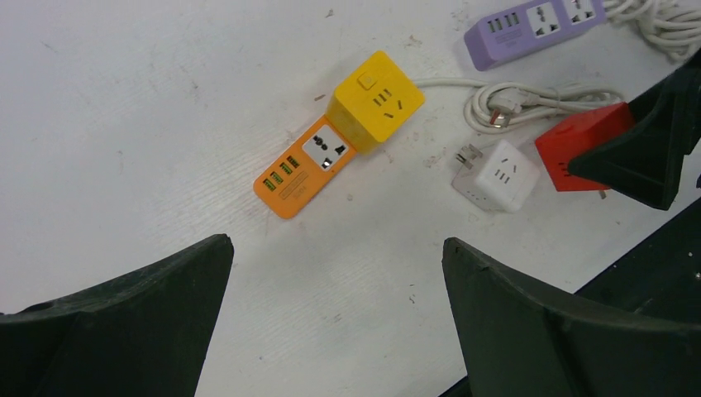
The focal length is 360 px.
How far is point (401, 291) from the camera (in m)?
0.388
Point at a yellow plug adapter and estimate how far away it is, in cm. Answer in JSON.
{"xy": [375, 99], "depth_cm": 29.4}
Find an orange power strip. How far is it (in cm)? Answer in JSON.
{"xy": [320, 153], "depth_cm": 34.5}
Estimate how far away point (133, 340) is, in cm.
8.3
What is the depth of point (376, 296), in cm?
38.4
